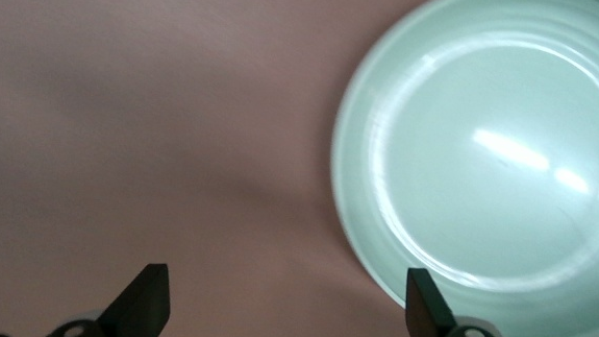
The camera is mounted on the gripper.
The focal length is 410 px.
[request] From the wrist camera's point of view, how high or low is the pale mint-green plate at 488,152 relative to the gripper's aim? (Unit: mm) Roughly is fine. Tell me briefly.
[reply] Just 45 millimeters up.
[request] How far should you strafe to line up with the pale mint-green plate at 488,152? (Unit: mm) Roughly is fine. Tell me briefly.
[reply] My estimate is 112 millimeters right.
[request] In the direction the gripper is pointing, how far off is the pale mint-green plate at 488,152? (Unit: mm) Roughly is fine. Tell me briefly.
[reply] The pale mint-green plate at 488,152 is 74 millimeters ahead.
